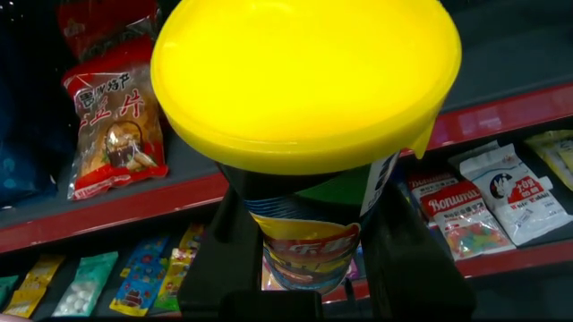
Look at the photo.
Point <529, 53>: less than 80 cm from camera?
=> yes
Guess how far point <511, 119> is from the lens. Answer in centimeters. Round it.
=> roughly 35 cm
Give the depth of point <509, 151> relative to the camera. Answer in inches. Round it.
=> roughly 28 in
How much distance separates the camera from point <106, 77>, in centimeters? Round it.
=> roughly 50 cm
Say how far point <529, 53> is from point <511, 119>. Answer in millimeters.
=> roughly 128 mm
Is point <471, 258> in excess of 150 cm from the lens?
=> no
